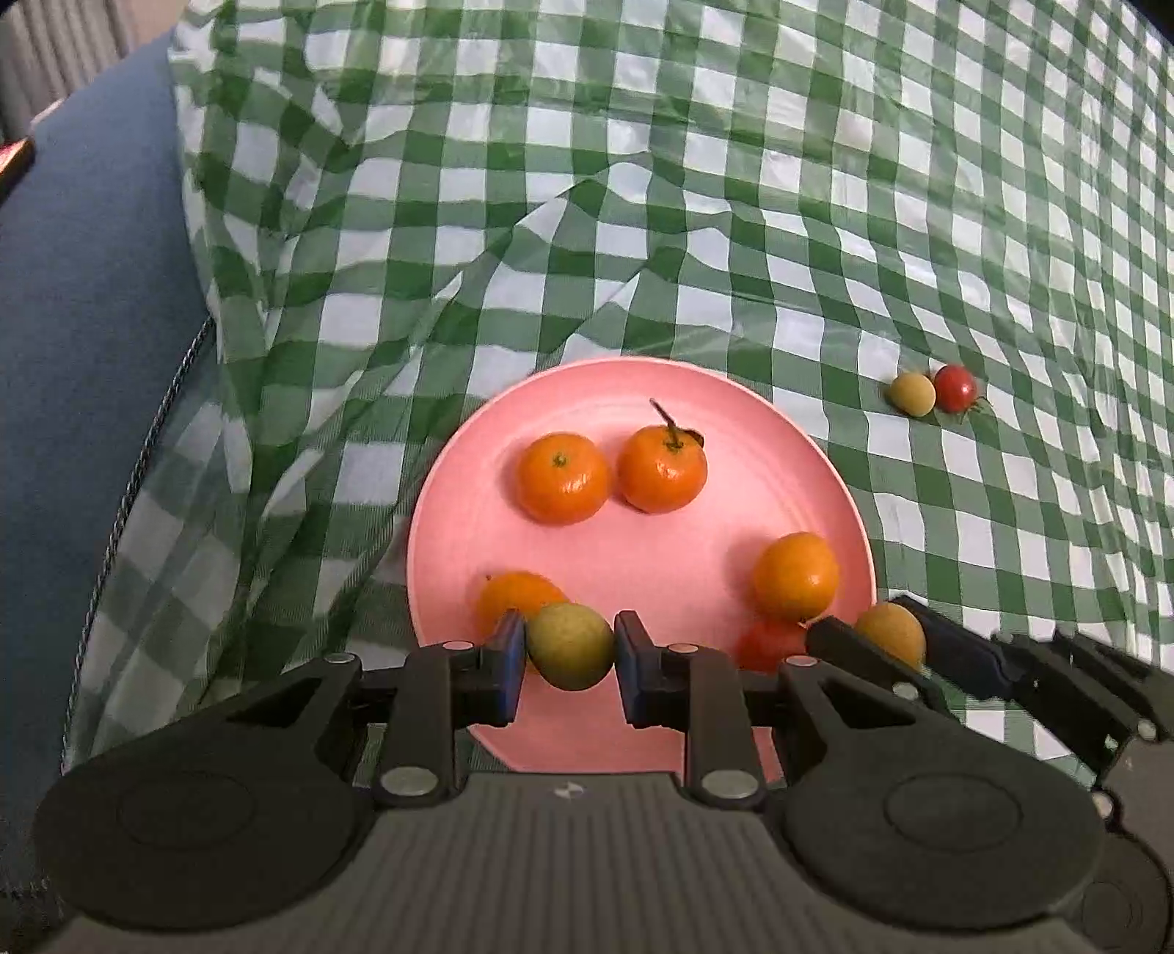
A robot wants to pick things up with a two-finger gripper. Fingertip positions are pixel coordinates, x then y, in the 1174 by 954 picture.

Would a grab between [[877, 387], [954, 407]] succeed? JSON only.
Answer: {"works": false, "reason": "blocked"}

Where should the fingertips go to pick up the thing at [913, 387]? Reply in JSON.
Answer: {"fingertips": [[886, 383], [936, 411]]}

